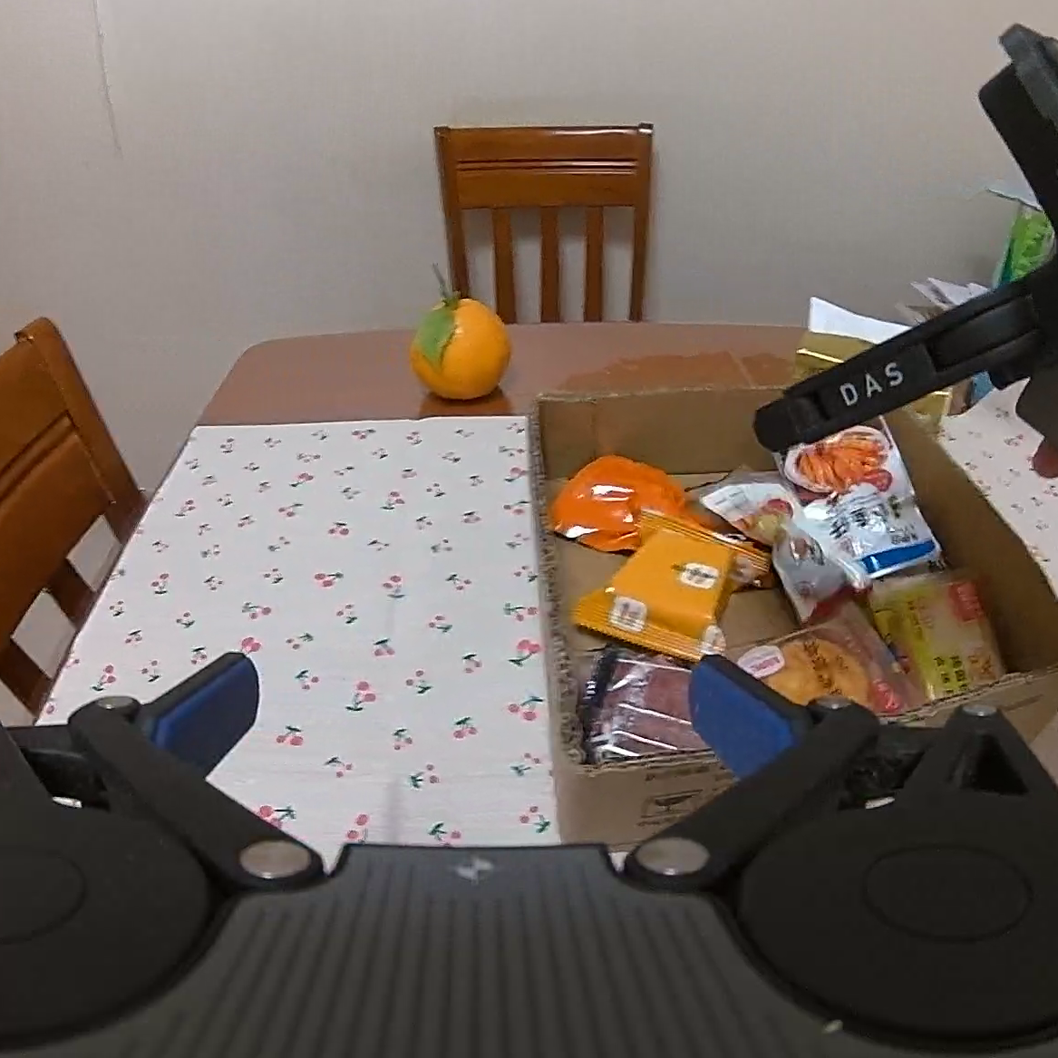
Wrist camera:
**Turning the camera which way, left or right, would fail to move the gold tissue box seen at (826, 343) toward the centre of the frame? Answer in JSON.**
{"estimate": "left"}

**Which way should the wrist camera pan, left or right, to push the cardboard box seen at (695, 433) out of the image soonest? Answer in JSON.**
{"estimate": "left"}

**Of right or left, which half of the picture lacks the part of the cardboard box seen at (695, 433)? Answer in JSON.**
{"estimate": "left"}

